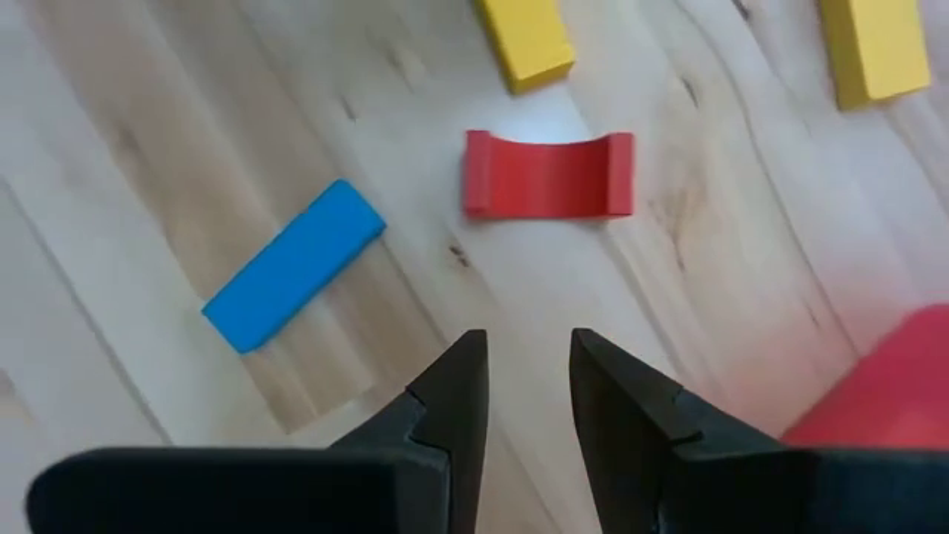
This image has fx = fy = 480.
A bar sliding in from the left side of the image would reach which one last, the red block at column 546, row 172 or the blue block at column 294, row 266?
the red block
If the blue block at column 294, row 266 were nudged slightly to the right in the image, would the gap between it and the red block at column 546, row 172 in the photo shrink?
yes
